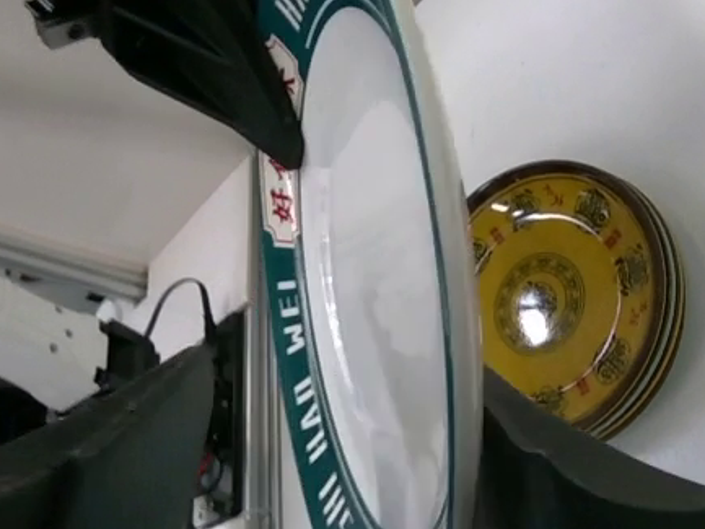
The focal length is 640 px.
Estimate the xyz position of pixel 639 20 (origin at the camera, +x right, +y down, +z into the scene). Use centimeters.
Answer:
(16.2, -13.8, 36.1)

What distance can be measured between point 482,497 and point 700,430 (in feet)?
0.658

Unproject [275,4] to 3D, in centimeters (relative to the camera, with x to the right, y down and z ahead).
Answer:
(-2.2, -7.6, 18.7)

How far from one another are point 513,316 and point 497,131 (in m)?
0.145

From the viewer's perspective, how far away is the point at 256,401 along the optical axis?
567 mm

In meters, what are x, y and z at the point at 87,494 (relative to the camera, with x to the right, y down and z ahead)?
(-0.036, 0.031, 0.086)

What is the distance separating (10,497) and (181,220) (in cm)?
79.7

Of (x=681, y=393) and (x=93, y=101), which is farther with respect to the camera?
(x=93, y=101)

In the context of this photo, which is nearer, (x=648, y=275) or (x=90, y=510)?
(x=90, y=510)

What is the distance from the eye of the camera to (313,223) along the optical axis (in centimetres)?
22.0

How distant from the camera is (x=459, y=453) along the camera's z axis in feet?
0.293

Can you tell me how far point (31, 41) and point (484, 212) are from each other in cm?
47.0

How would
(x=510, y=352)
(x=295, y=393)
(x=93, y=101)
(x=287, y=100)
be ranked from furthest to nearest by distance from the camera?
(x=93, y=101), (x=510, y=352), (x=295, y=393), (x=287, y=100)

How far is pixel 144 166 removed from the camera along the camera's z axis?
0.748 meters

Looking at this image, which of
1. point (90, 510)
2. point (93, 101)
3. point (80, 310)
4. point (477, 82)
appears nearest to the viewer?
point (90, 510)

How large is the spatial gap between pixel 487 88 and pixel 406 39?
0.375 metres

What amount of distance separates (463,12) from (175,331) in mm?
486

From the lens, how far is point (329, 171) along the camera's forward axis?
200mm

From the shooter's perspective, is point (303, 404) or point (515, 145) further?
point (515, 145)

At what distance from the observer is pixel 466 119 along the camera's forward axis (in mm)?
457

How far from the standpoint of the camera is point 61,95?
0.648 meters

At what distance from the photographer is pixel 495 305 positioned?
353 millimetres

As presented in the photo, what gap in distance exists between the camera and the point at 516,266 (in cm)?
34.9
